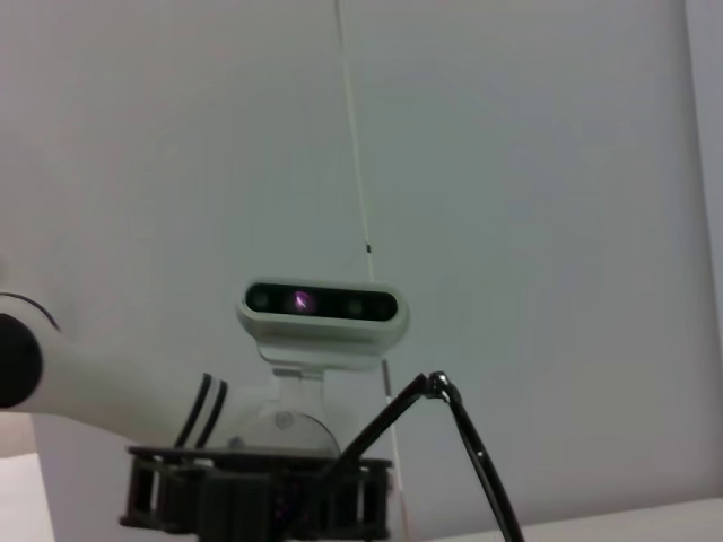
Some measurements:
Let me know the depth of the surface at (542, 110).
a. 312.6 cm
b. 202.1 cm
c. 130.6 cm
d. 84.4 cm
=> d
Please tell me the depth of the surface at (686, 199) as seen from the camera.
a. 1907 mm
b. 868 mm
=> b
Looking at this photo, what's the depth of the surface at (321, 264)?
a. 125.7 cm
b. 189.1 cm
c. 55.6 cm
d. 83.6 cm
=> d
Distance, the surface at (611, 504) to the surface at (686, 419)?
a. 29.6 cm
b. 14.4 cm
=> b
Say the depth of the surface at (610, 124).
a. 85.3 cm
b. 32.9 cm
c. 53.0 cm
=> a
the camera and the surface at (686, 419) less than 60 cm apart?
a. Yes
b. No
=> b
